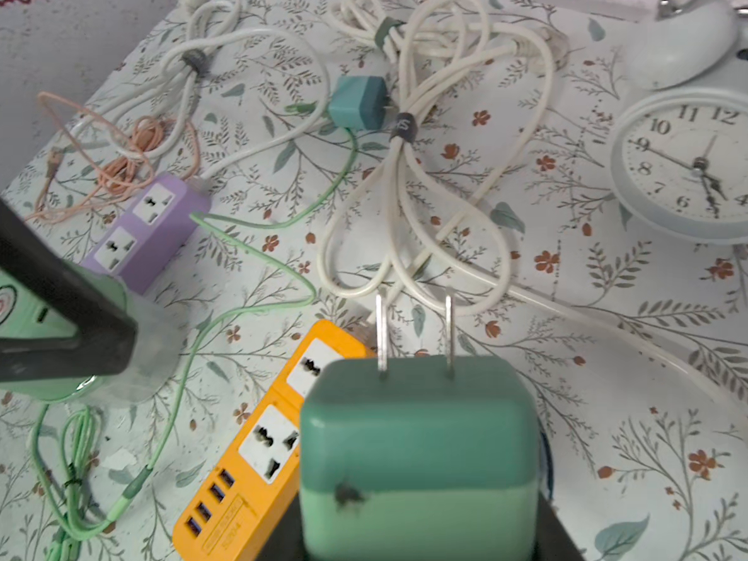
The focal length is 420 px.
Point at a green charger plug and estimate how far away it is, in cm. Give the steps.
Location: (419, 451)
Edges: (301, 479), (537, 482)
Size in the image = √((537 − 301)² + (482 − 479)²) = 236 px
Real size ≈ 4.2 cm
Distance = focal length × real size / size in the image = 420 × 4.2 / 236 = 7.5 cm
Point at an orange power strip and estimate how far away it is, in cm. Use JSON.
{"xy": [225, 524], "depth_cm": 25.8}
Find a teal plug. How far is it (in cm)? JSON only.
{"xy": [360, 96], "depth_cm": 38.1}
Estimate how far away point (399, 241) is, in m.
0.34
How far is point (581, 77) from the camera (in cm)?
36.3
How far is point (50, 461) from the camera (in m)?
0.35
